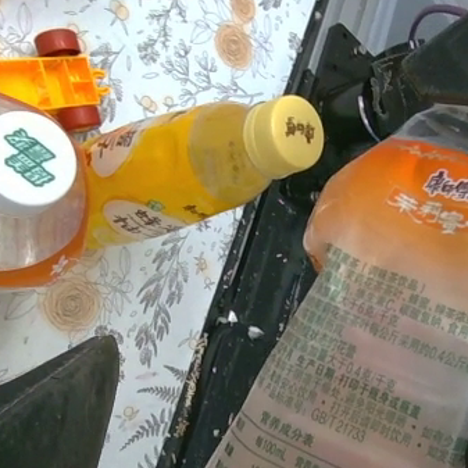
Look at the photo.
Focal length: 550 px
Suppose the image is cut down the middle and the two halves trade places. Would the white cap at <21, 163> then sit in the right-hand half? yes
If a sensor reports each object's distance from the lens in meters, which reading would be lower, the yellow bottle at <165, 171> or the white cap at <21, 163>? the white cap
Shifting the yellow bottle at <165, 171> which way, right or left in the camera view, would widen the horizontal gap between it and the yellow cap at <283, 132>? left
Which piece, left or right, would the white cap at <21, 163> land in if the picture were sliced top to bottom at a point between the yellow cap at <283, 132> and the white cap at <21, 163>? left
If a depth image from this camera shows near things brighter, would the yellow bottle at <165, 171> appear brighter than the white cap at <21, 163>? no
